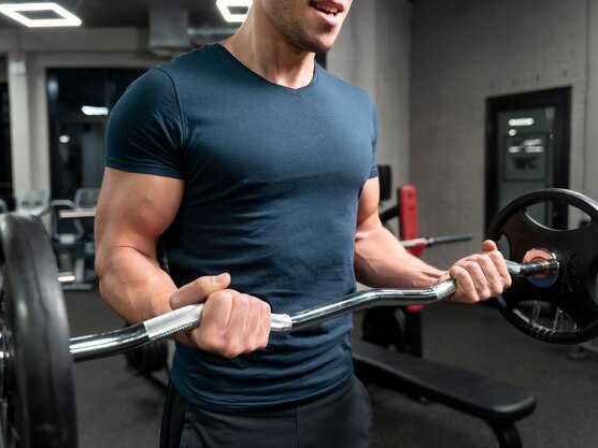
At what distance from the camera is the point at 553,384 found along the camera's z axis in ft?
10.2

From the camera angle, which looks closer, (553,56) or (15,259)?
(15,259)

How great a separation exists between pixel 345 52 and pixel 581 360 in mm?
3097

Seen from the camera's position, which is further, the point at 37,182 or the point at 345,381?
the point at 37,182

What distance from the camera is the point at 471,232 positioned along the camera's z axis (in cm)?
520

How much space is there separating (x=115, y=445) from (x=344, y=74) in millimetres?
3582

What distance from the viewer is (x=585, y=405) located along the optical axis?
2822mm

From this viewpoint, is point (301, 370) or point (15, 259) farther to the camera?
point (301, 370)

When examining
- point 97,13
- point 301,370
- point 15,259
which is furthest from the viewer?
point 97,13

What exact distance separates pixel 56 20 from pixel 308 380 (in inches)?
243

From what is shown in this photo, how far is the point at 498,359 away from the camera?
3562 millimetres

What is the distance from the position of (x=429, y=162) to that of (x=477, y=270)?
191 inches

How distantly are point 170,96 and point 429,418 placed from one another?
2326mm

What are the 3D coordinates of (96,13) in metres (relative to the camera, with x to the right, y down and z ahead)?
(-2.43, -2.53, 6.62)

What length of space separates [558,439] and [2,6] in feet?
18.9

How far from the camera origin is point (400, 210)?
2.87 metres

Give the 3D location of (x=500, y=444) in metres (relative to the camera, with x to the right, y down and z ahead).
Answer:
(0.74, 0.81, 2.04)

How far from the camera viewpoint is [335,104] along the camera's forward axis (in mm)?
997

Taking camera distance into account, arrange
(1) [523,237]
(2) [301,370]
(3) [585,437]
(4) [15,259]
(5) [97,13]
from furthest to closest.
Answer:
(5) [97,13] → (3) [585,437] → (1) [523,237] → (2) [301,370] → (4) [15,259]

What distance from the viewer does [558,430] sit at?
255 centimetres

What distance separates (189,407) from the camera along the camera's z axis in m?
0.92

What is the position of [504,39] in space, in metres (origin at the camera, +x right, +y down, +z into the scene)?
(1.78, -1.60, 4.83)

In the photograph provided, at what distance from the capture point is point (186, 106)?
84cm
